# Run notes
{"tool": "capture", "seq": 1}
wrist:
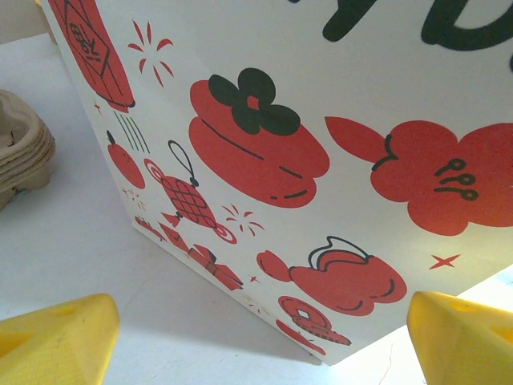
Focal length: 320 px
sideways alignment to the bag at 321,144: right by 1.9 cm
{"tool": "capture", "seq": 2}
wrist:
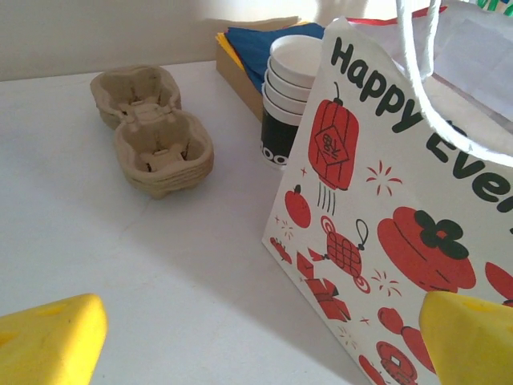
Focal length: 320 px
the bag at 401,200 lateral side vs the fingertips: right
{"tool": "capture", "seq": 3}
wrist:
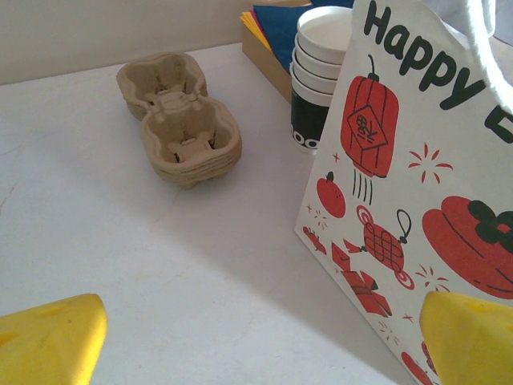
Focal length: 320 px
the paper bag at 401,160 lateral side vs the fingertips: right
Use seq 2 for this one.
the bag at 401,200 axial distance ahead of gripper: 8.8 cm
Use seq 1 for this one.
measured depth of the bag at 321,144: 10.2 cm
